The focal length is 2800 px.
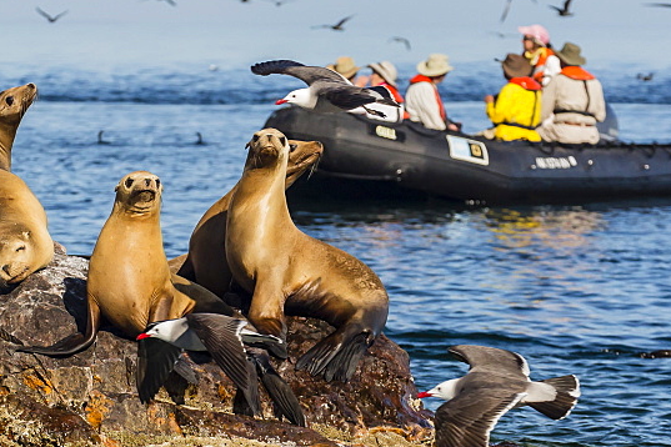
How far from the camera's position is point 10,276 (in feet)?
39.6

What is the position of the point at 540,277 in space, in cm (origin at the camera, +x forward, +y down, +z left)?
(2833, 55, -207)

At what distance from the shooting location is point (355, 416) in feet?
41.0

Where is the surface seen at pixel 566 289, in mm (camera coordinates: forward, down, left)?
(27026, 630, -2222)

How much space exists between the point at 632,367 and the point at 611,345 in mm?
1691

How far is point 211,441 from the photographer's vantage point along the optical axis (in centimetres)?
1159

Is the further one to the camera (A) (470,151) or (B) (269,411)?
(A) (470,151)

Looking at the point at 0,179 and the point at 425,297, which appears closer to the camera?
the point at 0,179

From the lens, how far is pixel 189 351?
480 inches

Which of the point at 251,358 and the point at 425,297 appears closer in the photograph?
the point at 251,358

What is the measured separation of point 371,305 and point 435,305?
12148 mm

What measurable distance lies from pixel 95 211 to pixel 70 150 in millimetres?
20114

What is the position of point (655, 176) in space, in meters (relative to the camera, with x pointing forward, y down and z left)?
(42.03, -0.70, -4.78)

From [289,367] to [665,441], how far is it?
3622 mm

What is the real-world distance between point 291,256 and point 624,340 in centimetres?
924

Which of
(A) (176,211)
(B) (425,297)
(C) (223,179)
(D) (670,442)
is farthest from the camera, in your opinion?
(C) (223,179)

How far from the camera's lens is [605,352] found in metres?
20.7

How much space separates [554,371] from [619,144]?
2305 cm

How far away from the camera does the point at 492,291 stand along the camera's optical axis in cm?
2651

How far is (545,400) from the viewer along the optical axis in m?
11.5

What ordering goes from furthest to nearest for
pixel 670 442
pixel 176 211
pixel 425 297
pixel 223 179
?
pixel 223 179, pixel 176 211, pixel 425 297, pixel 670 442

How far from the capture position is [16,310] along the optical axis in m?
12.2

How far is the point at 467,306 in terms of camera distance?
24827mm
